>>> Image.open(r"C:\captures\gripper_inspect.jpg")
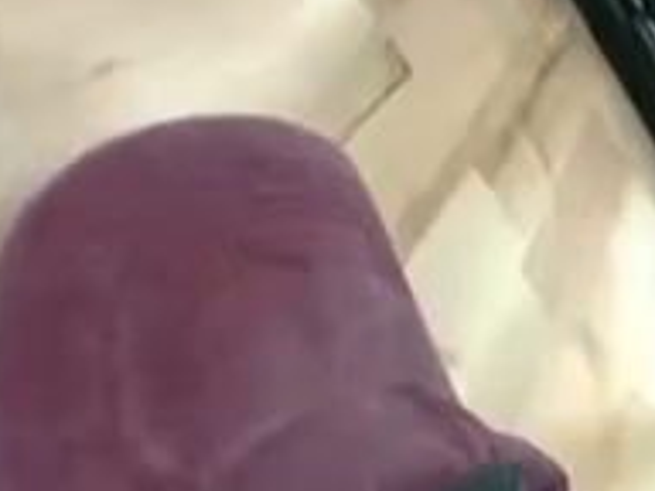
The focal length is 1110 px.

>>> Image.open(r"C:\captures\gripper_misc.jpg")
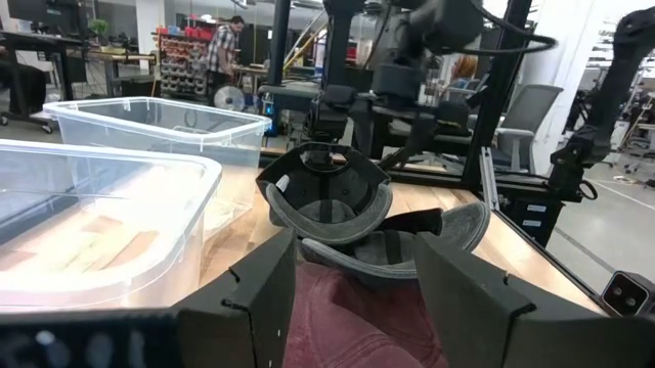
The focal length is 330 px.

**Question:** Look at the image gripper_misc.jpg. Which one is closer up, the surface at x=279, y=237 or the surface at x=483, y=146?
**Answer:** surface at x=279, y=237

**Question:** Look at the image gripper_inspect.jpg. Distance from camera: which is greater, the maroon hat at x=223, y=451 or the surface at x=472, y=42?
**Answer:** surface at x=472, y=42

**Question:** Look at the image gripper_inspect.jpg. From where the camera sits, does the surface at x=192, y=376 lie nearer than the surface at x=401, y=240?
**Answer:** yep

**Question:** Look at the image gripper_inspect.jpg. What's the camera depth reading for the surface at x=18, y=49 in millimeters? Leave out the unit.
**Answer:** 312

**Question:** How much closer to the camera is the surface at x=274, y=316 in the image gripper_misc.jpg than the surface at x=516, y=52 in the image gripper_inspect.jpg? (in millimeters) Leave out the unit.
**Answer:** 637

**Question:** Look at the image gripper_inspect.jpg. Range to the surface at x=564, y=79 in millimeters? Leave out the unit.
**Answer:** 773

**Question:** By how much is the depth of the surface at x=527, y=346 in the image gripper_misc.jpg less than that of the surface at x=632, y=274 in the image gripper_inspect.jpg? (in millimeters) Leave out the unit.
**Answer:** 638

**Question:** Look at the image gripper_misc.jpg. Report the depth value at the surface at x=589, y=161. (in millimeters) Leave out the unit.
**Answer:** 927

